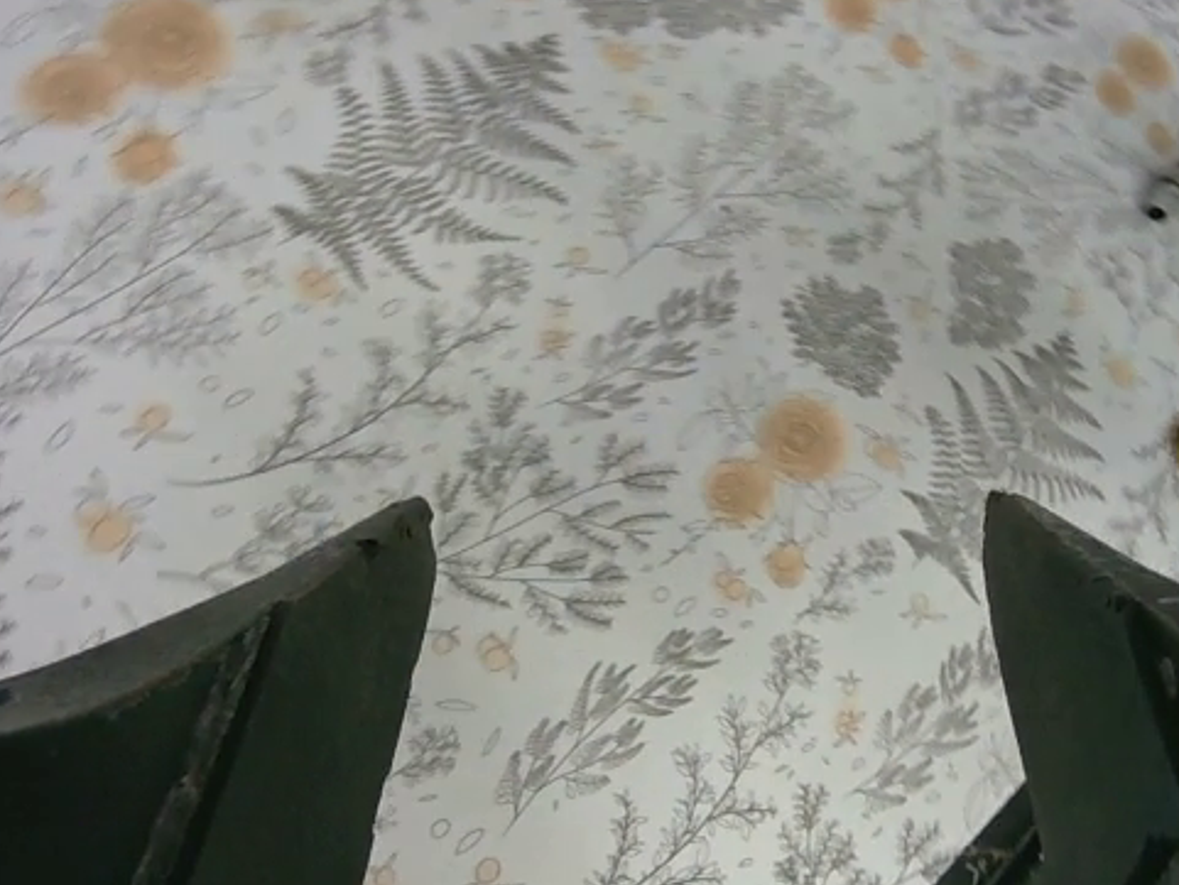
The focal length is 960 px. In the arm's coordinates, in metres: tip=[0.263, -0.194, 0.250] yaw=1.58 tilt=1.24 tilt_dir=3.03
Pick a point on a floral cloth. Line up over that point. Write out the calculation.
Floral cloth: pixel (697, 246)
Where the gripper would land: (516, 660)
Gap right in the picture ≈ 0.070 m
Gap up in the picture ≈ 0.187 m
Picture right, in the arm's axes = (cos(yaw), sin(yaw)) = (cos(1.58), sin(1.58)) = (-0.009, 1.000)
Picture up, in the arm's axes = (-sin(yaw), cos(yaw)) = (-1.000, -0.009)
Move = gap right · picture right + gap up · picture up = 0.070 · (-0.009, 1.000) + 0.187 · (-1.000, -0.009) = (-0.188, 0.068) m
Goal = tip + move = (0.263, -0.194) + (-0.188, 0.068) = (0.075, -0.126) m
Length of the move = √((-0.188)² + 0.068²) = 0.200 m
Lined up before the move (within 0.02 m)? 0.200 ≥ 0.02, so no
